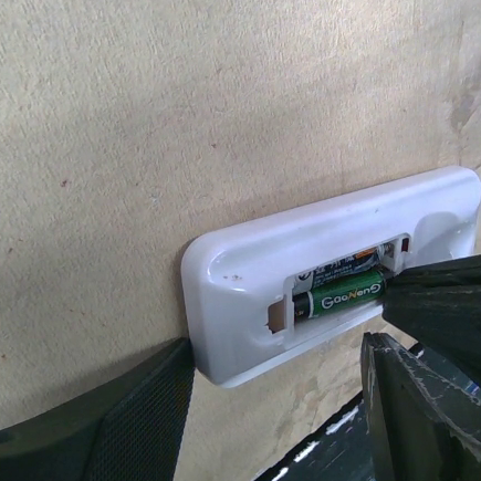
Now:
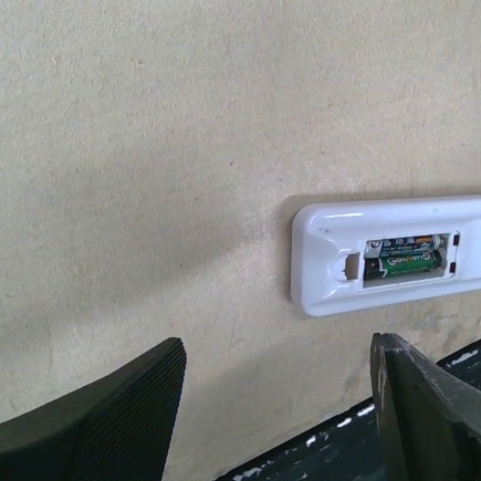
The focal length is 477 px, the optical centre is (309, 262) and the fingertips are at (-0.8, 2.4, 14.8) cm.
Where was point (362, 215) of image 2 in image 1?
[281, 238]
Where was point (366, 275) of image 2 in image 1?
[297, 319]
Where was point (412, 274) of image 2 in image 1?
[356, 301]
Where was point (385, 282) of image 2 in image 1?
[322, 321]
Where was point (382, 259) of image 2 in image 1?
[314, 291]
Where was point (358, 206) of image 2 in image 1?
[275, 225]
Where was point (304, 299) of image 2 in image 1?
[215, 374]
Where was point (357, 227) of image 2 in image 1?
[277, 260]
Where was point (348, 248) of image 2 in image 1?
[269, 295]
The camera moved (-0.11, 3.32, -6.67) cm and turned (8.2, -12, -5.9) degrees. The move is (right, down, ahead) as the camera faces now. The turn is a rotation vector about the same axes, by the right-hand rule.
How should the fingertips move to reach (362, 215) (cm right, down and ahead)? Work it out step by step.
Same point in image 1: (281, 238)
Lens distortion: small
With the camera's turn undone = (281, 238) rotated by (-8.2, 12, 5.9) degrees = (381, 309)
Disparity in y = 309 − 215 = 94 px
Pixels from centre = 309 − 262 = 47 px
Depth = (focal length × move down − pixels from centre × move ahead) ÷ disparity = (477 × 3.32 − 47 × (-6.67)) ÷ 94 = (1583.64 − (-313.49)) ÷ 94 = 1897.13 ÷ 94 = 20.2 cm
Right of the camera = (x − centre x) × depth ÷ focal length = (362 − 309) × 20.2 ÷ 477 = 2.2 cm
Down from the camera = (y − centre y) × depth ÷ focal length = (215 − 262) × 20.2 ÷ 477 = -2.0 cm
Offset = (right, down, depth) − fingertips = (2.2, -2.0, 20.2) − (-0.8, 2.4, 14.8) = (3.0, -4.4, 5.4) cm
Is that point where the fingertips would close? no
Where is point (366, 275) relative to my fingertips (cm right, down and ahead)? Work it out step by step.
Same point in image 1: (297, 319)
Lens distortion: small
With the camera's turn undone = (297, 319) rotated by (-8.2, 12, 5.9) degrees = (389, 395)
Disparity in y = 395 − 275 = 120 px
Pixels from centre = 395 − 262 = 133 px
Depth = (focal length × move down − pixels from centre × move ahead) ÷ disparity = (477 × 3.32 − 133 × (-6.67)) ÷ 120 = (1583.64 − (-887.11)) ÷ 120 = 2470.75 ÷ 120 = 20.6 cm
Right of the camera = (x − centre x) × depth ÷ focal length = (366 − 309) × 20.6 ÷ 477 = 2.5 cm
Down from the camera = (y − centre y) × depth ÷ focal length = (275 − 262) × 20.6 ÷ 477 = 0.6 cm
Offset = (right, down, depth) − fingertips = (2.5, 0.6, 20.6) − (-0.8, 2.4, 14.8) = (3.3, -1.8, 5.8) cm
Is that point where the fingertips would close? no
